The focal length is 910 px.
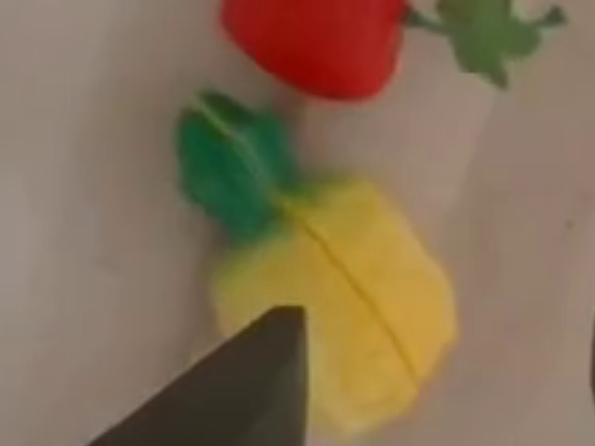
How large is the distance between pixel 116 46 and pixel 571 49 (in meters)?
0.112

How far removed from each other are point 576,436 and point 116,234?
0.142 metres

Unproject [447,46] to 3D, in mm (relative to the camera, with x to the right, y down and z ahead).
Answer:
(37, -44, 220)

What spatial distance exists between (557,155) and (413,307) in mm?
70

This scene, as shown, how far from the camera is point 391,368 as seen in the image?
18.9 cm

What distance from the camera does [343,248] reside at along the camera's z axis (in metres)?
0.188

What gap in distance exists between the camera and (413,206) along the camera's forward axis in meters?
0.229

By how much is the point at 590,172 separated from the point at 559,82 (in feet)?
0.086

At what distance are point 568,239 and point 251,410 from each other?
18.0cm

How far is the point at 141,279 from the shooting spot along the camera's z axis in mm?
229

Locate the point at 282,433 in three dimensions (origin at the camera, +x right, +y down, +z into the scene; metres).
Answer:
(-0.001, 0.020, 0.087)

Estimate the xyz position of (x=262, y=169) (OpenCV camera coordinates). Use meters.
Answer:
(-0.007, -0.011, 0.194)

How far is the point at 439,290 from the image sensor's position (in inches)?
7.73

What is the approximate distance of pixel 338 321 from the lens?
0.187 metres

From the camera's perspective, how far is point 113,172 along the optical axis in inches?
8.70

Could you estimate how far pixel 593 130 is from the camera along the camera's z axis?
0.763 feet

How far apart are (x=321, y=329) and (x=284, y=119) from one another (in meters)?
0.056

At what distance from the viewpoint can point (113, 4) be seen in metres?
0.211
